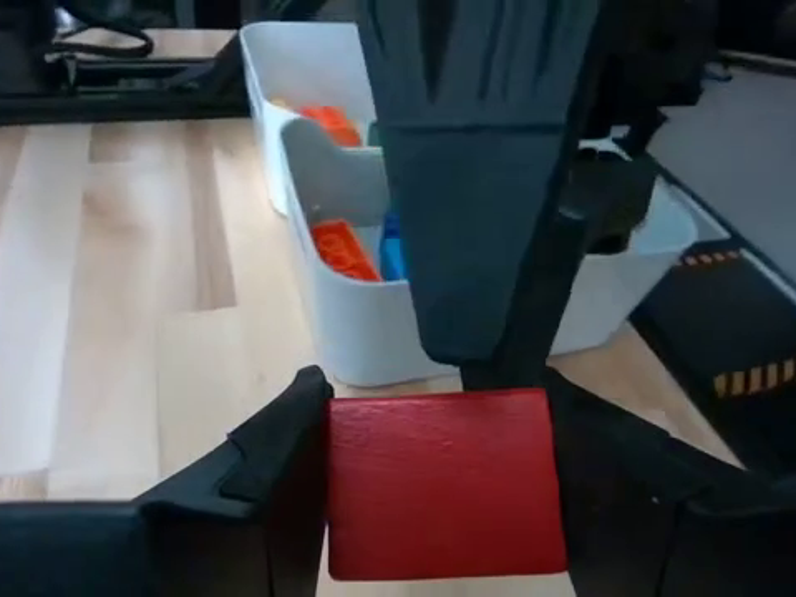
In this picture, how far from the camera is the red block located at (x=448, y=483)? I need it in inches. Tell me briefly.
=> Somewhere near 3.2in.
